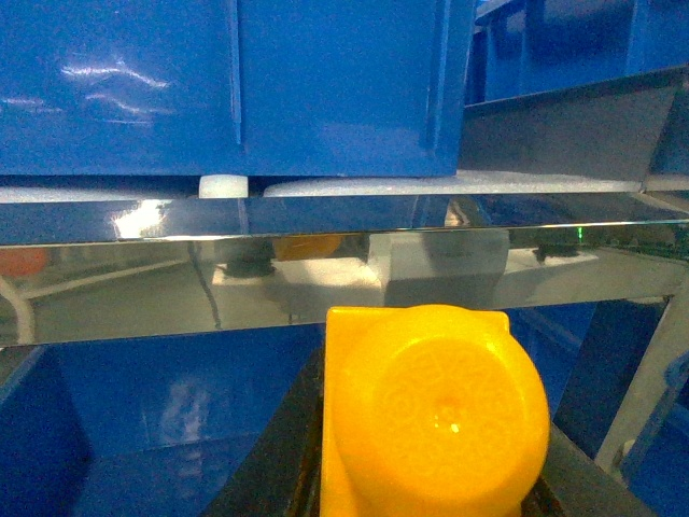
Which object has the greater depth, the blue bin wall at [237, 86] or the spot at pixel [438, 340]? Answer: The blue bin wall at [237, 86] is further.
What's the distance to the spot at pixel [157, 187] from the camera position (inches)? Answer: That's 8.5 inches.
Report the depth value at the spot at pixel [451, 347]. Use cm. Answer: The spot at pixel [451, 347] sits about 6.3 centimetres away.
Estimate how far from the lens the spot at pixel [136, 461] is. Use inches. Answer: It's roughly 22.2 inches from the lens.
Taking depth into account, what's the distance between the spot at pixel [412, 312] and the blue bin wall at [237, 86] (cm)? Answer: It's about 17.0 centimetres.
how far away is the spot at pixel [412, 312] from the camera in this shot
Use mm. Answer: Somewhere near 69 millimetres.
